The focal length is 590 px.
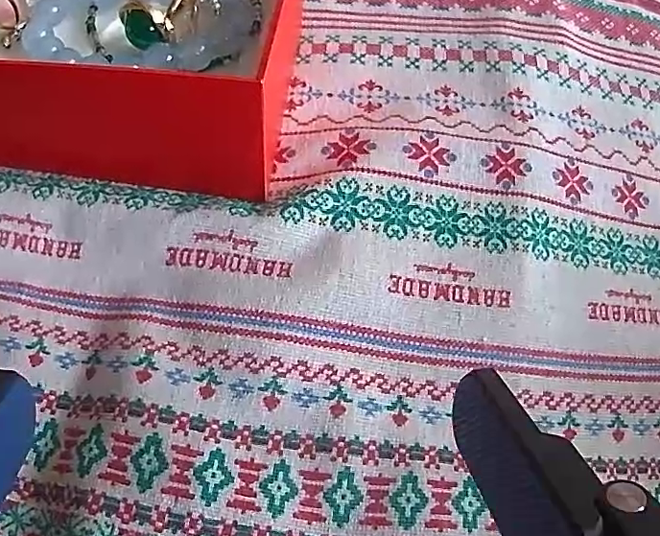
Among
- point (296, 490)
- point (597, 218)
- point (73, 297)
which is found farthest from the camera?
point (597, 218)

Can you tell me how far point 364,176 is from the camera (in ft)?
0.65

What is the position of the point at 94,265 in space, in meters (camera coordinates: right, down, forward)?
(-0.077, 0.000, 0.182)

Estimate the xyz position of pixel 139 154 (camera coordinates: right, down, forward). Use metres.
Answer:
(-0.061, -0.036, 0.181)

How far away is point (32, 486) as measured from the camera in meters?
0.15

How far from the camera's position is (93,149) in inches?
7.07

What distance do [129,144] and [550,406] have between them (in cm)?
15.8

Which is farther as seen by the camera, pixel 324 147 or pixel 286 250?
pixel 324 147

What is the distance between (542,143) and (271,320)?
0.397 ft

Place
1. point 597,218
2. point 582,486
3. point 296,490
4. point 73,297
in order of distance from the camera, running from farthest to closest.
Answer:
point 597,218 > point 73,297 > point 296,490 > point 582,486

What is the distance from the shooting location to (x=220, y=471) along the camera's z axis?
155 mm

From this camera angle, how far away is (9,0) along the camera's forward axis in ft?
0.58

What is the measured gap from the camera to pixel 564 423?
0.571 ft

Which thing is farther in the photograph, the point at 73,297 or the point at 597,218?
the point at 597,218

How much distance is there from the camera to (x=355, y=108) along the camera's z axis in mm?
220

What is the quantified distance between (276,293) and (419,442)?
0.205ft

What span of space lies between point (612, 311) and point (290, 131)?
0.13 m

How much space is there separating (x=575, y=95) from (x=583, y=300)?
0.301 ft

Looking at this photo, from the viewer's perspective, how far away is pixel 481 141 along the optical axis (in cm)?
20.8

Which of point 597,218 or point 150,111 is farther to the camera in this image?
point 597,218

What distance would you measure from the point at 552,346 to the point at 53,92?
6.94 inches

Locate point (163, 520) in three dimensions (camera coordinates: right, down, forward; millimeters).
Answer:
(-43, 69, 145)

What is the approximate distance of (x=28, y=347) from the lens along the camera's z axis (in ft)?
0.55
